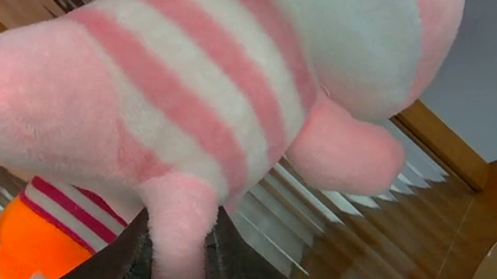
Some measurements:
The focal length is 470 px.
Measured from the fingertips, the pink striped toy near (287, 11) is 0.068 m away.
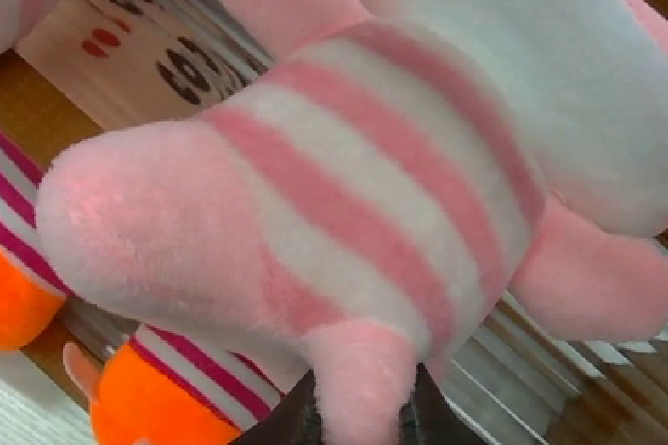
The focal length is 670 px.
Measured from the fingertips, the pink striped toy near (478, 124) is 0.058 m away.
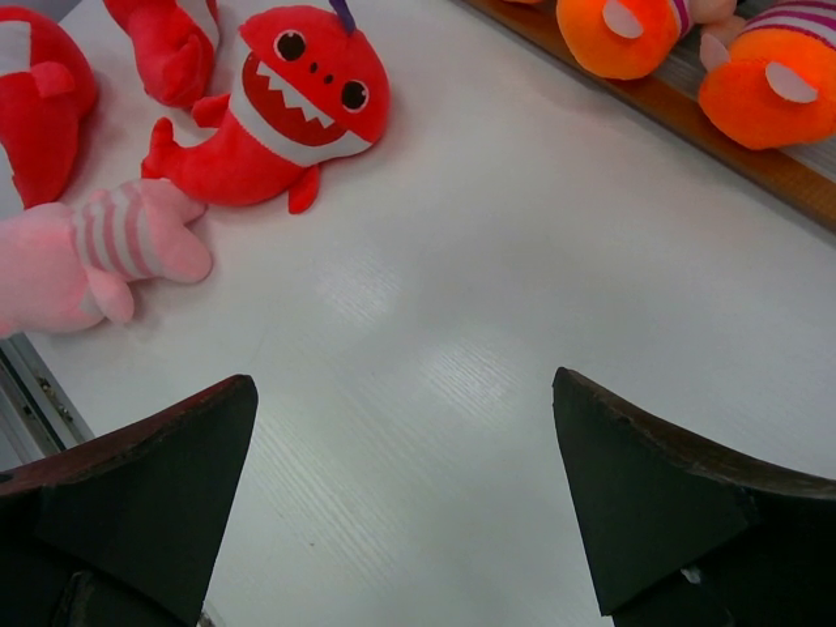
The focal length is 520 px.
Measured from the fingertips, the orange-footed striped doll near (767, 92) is 0.279 m away.
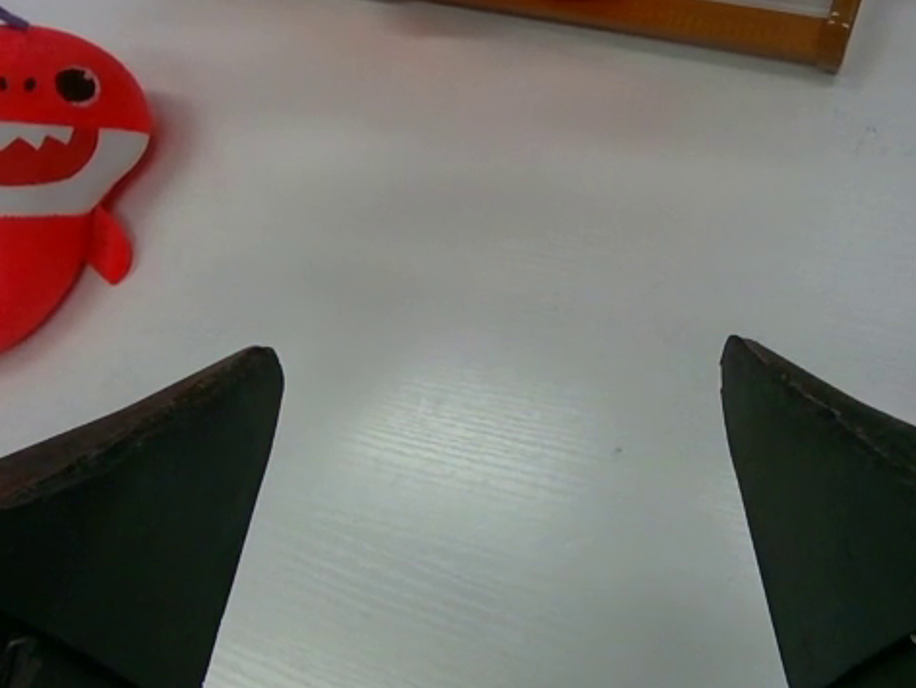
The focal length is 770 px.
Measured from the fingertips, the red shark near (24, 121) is 0.379 m away.
